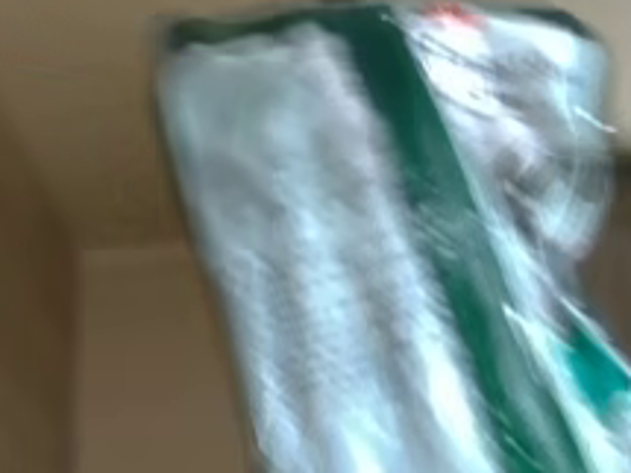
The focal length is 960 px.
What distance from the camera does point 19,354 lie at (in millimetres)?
909

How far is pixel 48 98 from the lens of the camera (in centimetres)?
91.0

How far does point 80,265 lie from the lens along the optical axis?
1.18 metres

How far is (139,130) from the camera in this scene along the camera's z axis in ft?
3.19

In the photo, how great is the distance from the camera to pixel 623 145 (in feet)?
3.64

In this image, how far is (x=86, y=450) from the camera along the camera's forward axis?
1048 mm

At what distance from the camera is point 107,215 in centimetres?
110.0

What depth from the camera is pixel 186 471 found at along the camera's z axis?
1.03 m

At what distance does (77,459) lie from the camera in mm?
1043
